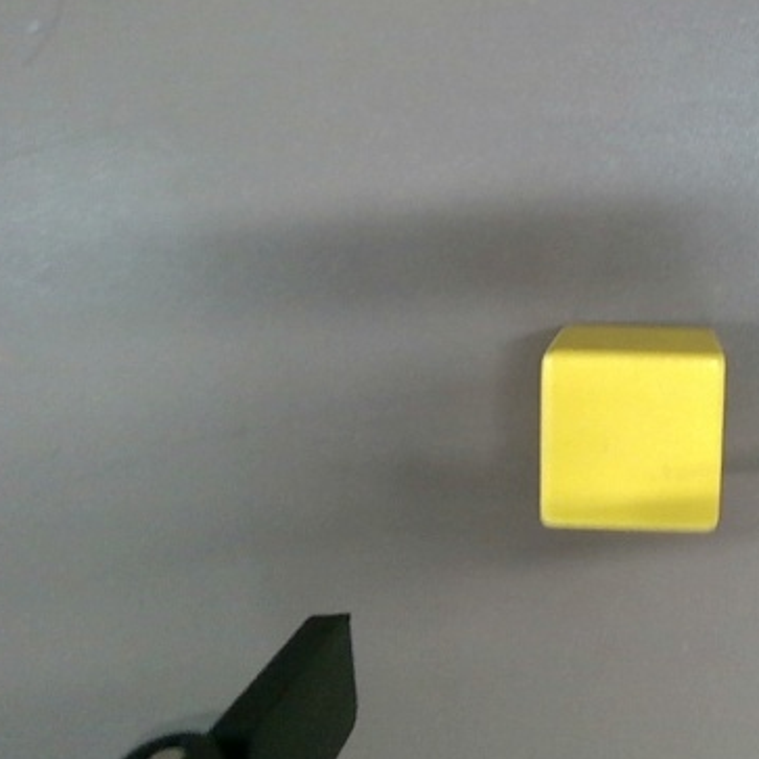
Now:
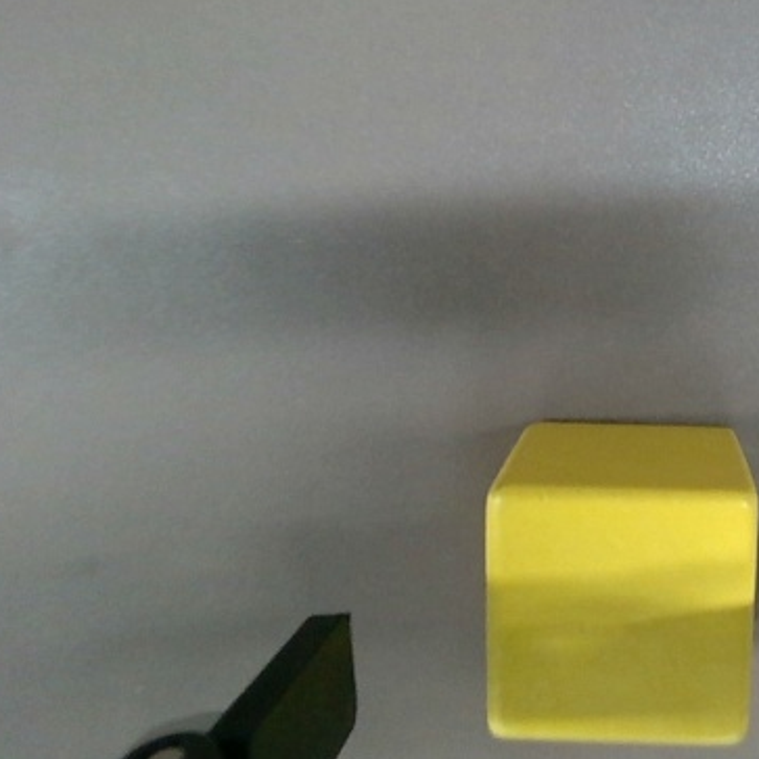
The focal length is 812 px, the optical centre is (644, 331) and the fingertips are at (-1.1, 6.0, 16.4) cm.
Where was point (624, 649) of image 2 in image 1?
[634, 459]
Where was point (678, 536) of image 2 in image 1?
[671, 383]
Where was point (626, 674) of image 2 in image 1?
[636, 477]
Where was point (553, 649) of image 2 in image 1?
[587, 459]
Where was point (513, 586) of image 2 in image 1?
[560, 414]
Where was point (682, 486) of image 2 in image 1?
[674, 351]
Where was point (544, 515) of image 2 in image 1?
[581, 369]
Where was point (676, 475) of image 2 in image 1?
[670, 347]
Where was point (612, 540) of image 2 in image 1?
[627, 385]
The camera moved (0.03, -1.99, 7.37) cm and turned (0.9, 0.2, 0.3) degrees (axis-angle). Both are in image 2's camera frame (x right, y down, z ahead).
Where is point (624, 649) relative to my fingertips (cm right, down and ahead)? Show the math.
In image 1: (634, 459)
Lens distortion: small
Without the rotation = (634, 459) rotated by (-0.9, -0.2, -0.3) degrees = (632, 472)
Disparity in y = 472 - 649 = -177 px
Pixels from centre = 472 - 331 = 141 px
Depth = (focal length * move down - pixels from centre * move ahead) / disparity = (812 * (-1.99) - 141 * 7.37) / (-177) = (-1615.88 - 1039.17) / (-177) = -2655.05 / (-177) = 15.0 cm
Right of the camera = (x - centre x) * depth / focal length = (624 - 644) * 15.0 / 812 = -0.4 cm
Down from the camera = (y - centre y) * depth / focal length = (649 - 331) * 15.0 / 812 = 5.9 cm
Offset = (right, down, depth) - fingertips = (-0.4, 5.9, 15.0) - (-1.1, 6.0, 16.4) = (0.7, -0.1, -1.4) cm
Between the fingers? yes
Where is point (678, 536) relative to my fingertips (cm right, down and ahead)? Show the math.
In image 1: (671, 383)
Lens distortion: small
Without the rotation = (671, 383) rotated by (-0.9, -0.2, -0.3) degrees = (668, 396)
Disparity in y = 396 - 536 = -140 px
Pixels from centre = 396 - 331 = 65 px
Depth = (focal length * move down - pixels from centre * move ahead) / disparity = (812 * (-1.99) - 65 * 7.37) / (-140) = (-1615.88 - 479.05) / (-140) = -2094.93 / (-140) = 15.0 cm
Right of the camera = (x - centre x) * depth / focal length = (678 - 644) * 15.0 / 812 = 0.6 cm
Down from the camera = (y - centre y) * depth / focal length = (536 - 331) * 15.0 / 812 = 3.8 cm
Offset = (right, down, depth) - fingertips = (0.6, 3.8, 15.0) - (-1.1, 6.0, 16.4) = (1.7, -2.2, -1.4) cm
Between the fingers? no
